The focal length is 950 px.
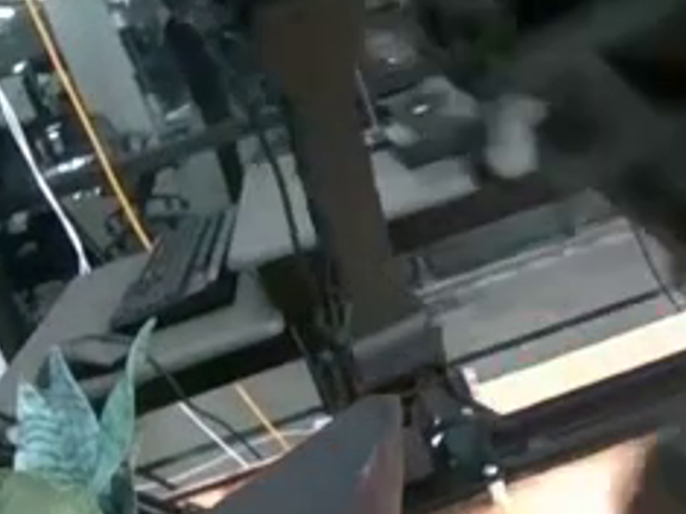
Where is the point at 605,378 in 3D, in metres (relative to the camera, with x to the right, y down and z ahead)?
(0.225, 0.103, 0.779)

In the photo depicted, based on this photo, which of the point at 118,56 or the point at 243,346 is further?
the point at 118,56

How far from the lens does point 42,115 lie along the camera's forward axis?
145.72 inches

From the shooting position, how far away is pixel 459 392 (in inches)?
29.06

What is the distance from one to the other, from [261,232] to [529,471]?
1.724 feet

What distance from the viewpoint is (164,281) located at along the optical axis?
4.130 ft

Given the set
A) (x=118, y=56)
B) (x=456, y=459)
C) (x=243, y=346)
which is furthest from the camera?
(x=118, y=56)

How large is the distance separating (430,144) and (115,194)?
2714 millimetres

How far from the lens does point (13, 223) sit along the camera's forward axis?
377.2 cm

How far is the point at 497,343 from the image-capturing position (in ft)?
10.09

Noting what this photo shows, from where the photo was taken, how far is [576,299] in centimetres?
317.8

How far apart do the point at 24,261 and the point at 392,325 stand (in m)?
3.40

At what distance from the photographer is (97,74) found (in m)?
3.65

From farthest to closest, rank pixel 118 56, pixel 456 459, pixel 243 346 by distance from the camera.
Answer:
1. pixel 118 56
2. pixel 243 346
3. pixel 456 459

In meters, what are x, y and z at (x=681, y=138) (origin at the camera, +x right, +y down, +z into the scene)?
(0.102, -0.036, 0.273)

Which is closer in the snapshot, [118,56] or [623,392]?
[623,392]

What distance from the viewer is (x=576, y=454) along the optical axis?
27.15 inches

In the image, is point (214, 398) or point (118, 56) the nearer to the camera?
point (214, 398)

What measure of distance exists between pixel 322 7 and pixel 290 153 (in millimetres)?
93

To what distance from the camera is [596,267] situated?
340.3 centimetres

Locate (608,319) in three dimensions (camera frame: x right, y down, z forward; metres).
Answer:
(0.867, 0.204, 2.969)

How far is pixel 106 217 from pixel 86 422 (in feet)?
10.82

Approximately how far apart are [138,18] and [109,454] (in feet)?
10.61
